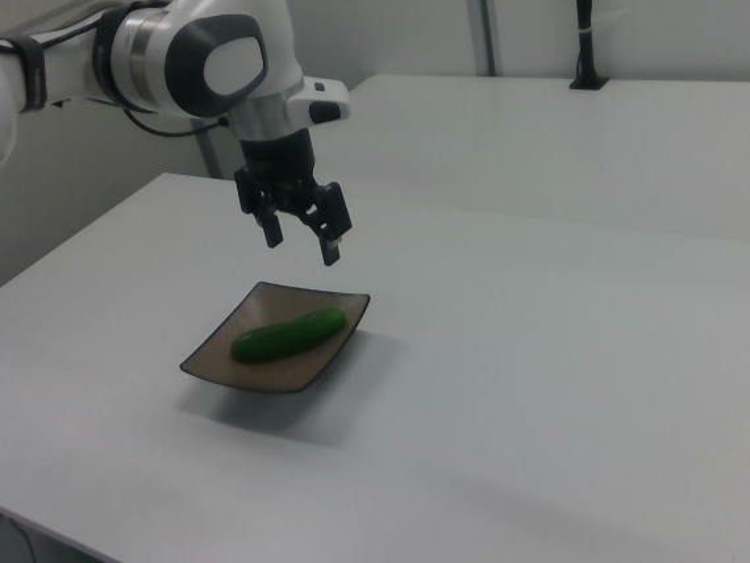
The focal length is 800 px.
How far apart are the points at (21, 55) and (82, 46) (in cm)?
6.6
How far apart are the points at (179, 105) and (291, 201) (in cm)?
19.8
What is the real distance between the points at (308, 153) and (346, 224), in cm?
8.9
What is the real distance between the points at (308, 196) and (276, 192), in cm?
4.7
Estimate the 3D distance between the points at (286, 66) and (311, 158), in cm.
11.1
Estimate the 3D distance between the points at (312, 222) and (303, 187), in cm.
4.2
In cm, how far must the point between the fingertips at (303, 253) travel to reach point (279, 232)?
4.6
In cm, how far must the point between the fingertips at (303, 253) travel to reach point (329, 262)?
5.1
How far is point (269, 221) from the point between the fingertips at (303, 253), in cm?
5.6
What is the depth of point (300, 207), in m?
0.885
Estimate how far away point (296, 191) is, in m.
0.877
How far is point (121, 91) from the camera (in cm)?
74.1
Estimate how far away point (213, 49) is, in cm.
70.2
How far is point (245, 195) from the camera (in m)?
0.937
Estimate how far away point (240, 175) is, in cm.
92.1
